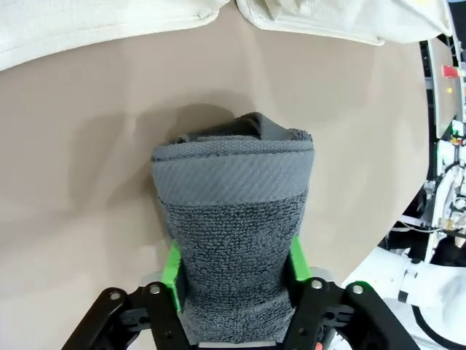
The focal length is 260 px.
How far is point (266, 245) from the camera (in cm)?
11.4
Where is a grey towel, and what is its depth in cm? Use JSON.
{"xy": [231, 180], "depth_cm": 10.5}
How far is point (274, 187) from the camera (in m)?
0.109
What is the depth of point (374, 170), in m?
0.339
